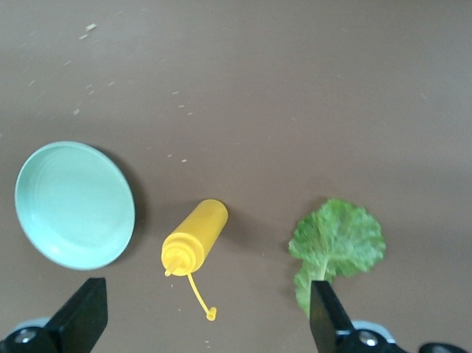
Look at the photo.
Question: Where would the green lettuce leaf be in the camera's coordinate system (x right, y forward, z up)? Give x, y, z in inches.
Answer: (5.4, 18.0, -4.1)

Question: Give me the position of the yellow squeeze bottle, taking the gripper's closed fingertip point as the reference, in inches along the camera axes (x right, y forward, z up).
Answer: (-1.5, 7.5, -1.0)

